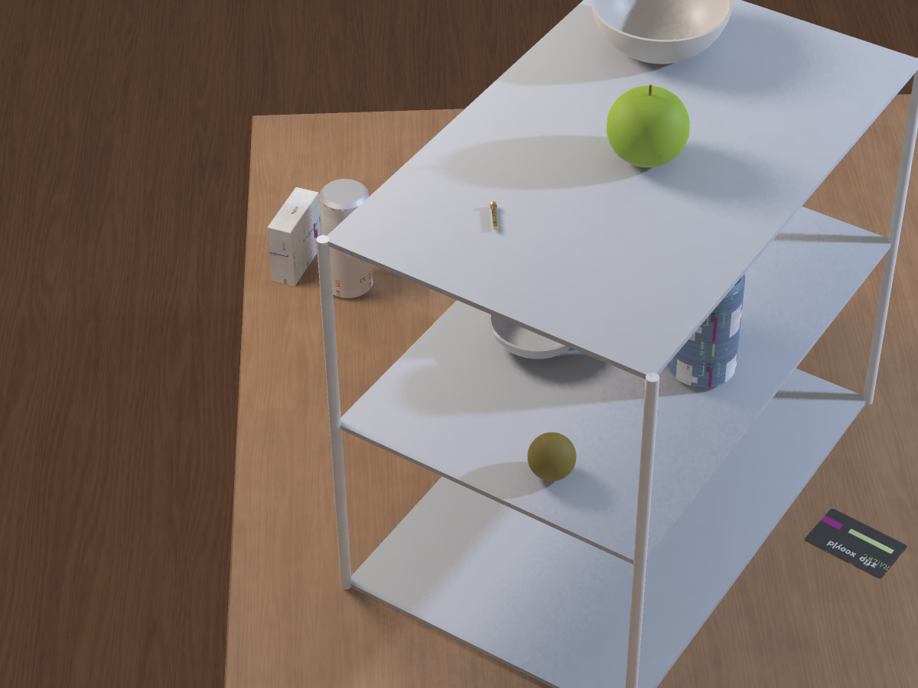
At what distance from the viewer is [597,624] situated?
2.049 meters

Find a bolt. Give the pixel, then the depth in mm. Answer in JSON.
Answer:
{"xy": [494, 216], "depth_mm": 1816}

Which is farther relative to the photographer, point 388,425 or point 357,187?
point 357,187

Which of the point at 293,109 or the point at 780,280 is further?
the point at 293,109

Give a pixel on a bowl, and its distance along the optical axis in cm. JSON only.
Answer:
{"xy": [662, 27], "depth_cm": 202.5}

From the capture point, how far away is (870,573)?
209.9cm

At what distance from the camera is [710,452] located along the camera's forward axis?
1.916 meters

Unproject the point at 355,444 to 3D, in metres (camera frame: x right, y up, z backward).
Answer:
(-0.107, -0.104, -2.239)

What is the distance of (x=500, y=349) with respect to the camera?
6.622 ft

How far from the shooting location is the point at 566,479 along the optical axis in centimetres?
189.2

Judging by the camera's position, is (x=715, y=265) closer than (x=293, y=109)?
Yes

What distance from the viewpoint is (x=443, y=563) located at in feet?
6.917

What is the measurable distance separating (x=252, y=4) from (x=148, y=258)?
766 mm

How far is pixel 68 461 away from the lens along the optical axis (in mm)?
3237

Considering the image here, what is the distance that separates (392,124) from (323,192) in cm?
33.9

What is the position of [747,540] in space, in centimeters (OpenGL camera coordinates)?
(28.4, -19.4, -212.6)

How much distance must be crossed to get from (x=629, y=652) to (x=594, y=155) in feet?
1.430

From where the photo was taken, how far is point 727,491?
7.138 feet

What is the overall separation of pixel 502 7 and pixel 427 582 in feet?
7.300
